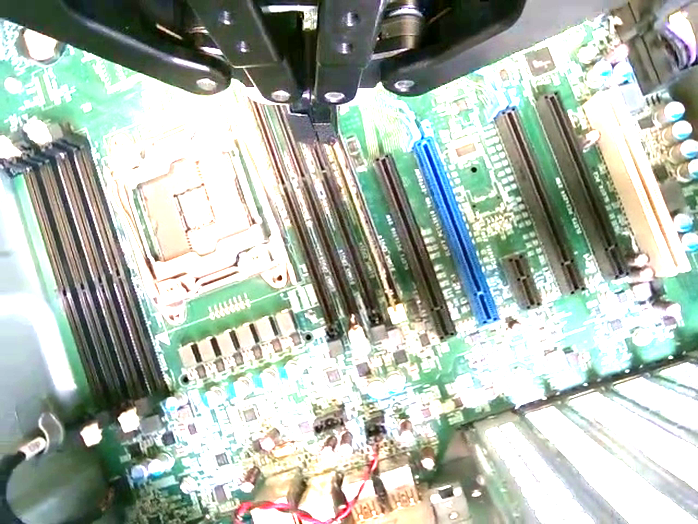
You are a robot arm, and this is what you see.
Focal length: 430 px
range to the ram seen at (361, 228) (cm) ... 20.9
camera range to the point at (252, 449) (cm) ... 21.1
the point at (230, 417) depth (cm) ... 21.3
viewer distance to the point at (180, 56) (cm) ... 9.3
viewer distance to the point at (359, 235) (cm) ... 20.9
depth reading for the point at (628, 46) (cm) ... 19.5
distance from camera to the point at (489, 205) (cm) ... 20.5
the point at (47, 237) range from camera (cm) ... 22.1
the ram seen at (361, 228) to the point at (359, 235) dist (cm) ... 0.3
